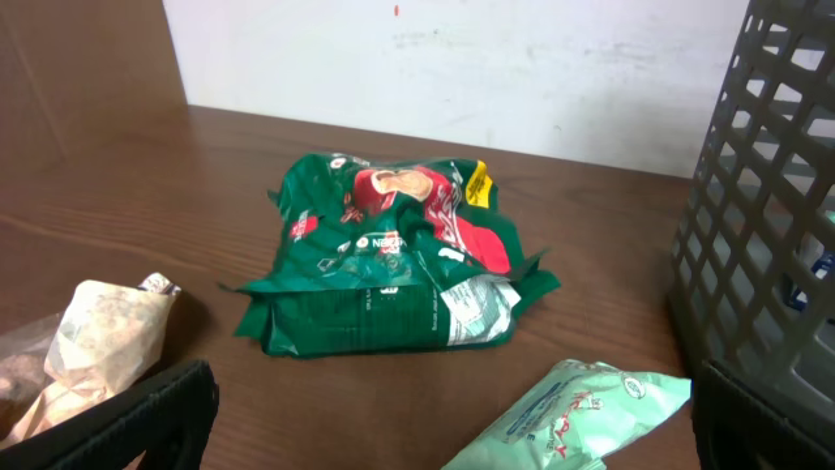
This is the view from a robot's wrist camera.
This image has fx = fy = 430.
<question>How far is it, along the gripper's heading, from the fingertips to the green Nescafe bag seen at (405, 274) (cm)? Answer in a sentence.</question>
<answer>The forward distance from the fingertips along the gripper's pointing direction to the green Nescafe bag seen at (405, 274) is 16.6 cm.</answer>
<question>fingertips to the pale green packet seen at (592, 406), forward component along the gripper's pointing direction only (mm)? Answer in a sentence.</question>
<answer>In the gripper's forward direction, the gap from the tips to the pale green packet seen at (592, 406) measures 84 mm.</answer>
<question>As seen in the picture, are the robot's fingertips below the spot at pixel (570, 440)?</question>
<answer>No.</answer>
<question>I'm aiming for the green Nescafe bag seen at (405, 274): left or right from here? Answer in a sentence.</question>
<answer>To reach the green Nescafe bag seen at (405, 274), the hand has to go left.</answer>
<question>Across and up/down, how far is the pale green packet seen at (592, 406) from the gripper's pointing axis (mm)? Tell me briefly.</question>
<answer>The gripper should go 88 mm right and 100 mm down.</answer>
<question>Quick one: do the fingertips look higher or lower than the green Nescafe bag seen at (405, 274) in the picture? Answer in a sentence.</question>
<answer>The fingertips are lower in the picture.</answer>
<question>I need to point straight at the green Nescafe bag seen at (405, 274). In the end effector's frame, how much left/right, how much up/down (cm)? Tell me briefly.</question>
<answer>Move the gripper 1.0 cm left and 7.2 cm down.</answer>
